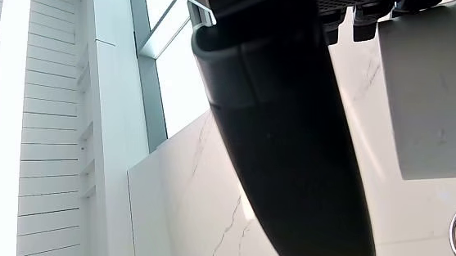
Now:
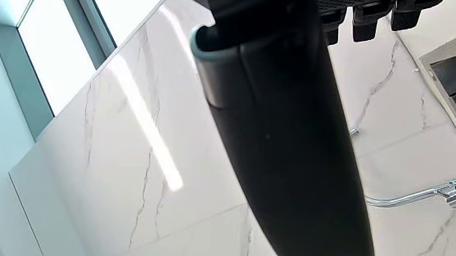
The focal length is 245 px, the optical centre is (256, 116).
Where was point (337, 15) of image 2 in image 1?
on the gripper
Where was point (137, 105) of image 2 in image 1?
hidden
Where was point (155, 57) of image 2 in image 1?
hidden
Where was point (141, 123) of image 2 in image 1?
hidden
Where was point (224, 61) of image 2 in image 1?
on the gripper
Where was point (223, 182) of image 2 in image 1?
hidden
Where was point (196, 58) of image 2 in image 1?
on the gripper
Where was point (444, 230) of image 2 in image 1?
out of view
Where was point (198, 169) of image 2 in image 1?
hidden
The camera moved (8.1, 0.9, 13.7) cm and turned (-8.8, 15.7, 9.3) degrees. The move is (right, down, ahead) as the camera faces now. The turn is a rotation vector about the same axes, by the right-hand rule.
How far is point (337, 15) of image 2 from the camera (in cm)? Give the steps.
Same point in image 1: it moves with the camera, so can't triangulate
Estimated depth ≈ 11.9 cm
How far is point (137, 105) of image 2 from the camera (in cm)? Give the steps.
Same point in image 1: hidden, so can't triangulate
Estimated depth ≈ 84.0 cm
